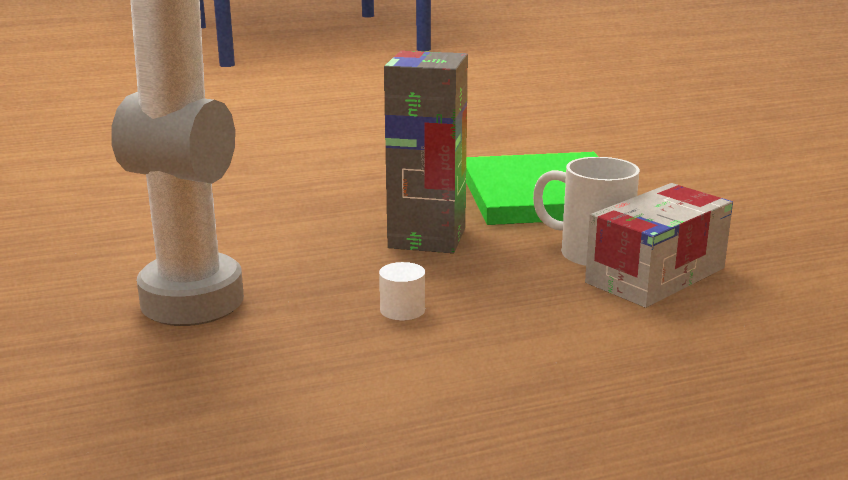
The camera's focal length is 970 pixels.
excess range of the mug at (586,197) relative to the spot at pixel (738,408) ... 8.2 inches
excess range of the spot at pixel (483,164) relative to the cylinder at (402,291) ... 13.2 inches
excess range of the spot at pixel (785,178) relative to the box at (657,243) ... 13.3 inches
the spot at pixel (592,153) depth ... 48.1 inches
